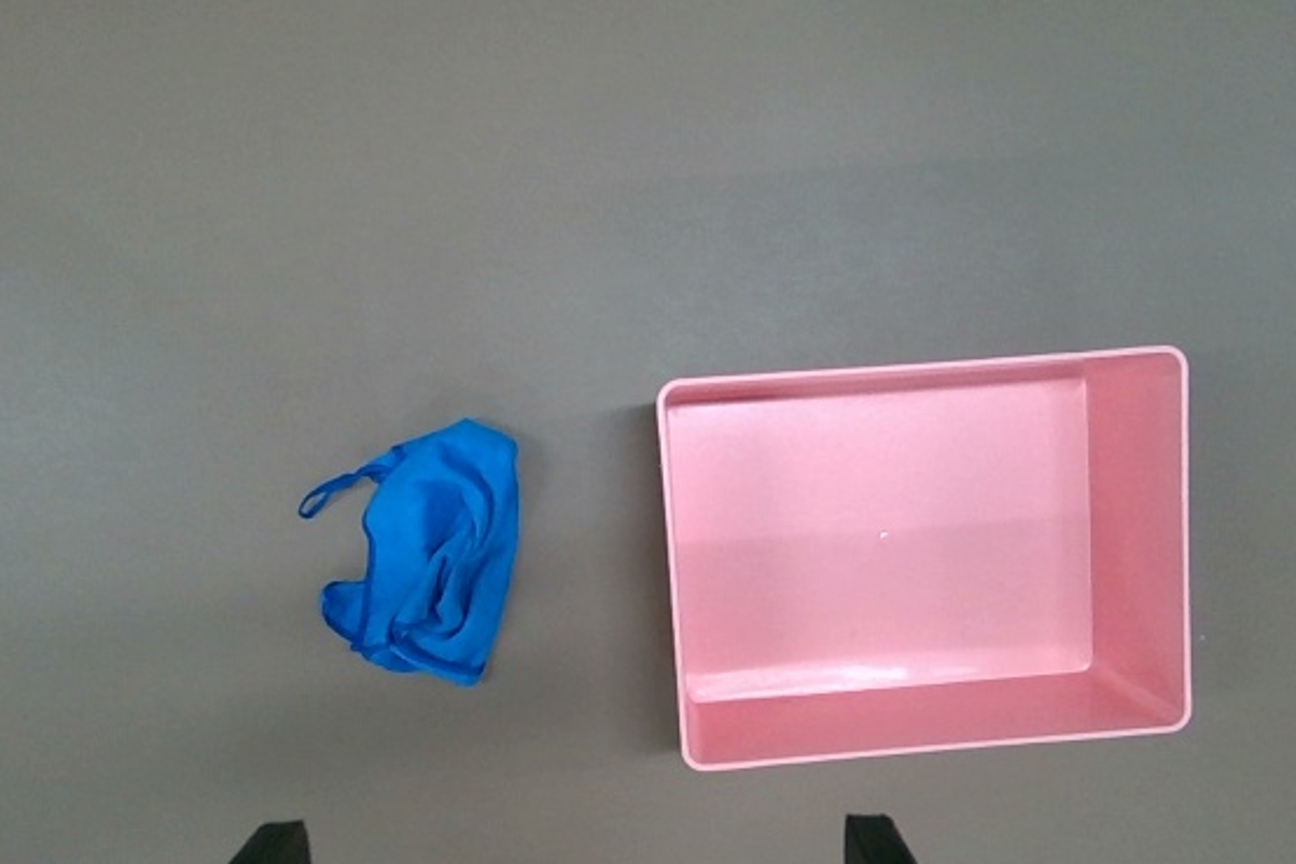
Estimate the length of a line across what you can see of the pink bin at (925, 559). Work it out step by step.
Physical size ~ 33.8 cm
Edge pixels: (672, 575), (1186, 541)
Size in the image = sqrt((1186 - 672)**2 + (575 - 541)**2) = 515 px
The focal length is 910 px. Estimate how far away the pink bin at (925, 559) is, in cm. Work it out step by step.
Distance from the camera = focal length * physical size / size in the image = 910 * 33.8 / 515 = 59.7 cm
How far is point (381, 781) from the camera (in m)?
0.667
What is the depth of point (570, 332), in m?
0.631
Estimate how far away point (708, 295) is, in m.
0.628
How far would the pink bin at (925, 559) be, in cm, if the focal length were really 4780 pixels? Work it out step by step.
Distance from the camera = focal length * physical size / size in the image = 4780 * 33.8 / 515 = 313.7 cm
